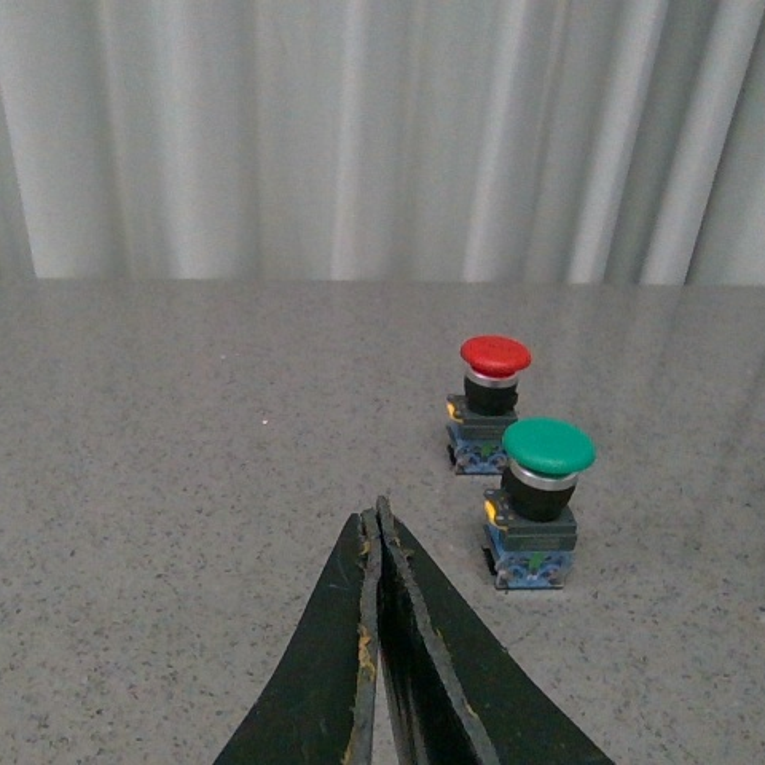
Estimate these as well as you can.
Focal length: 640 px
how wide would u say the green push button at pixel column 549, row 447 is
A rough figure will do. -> 37 millimetres
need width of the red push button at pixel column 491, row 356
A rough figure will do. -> 36 millimetres
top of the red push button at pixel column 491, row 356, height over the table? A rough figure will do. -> 76 millimetres
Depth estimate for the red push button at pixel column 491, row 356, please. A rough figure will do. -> 342 millimetres
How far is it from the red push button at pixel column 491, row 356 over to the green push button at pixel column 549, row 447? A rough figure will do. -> 86 millimetres
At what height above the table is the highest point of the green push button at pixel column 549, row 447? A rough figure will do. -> 75 millimetres
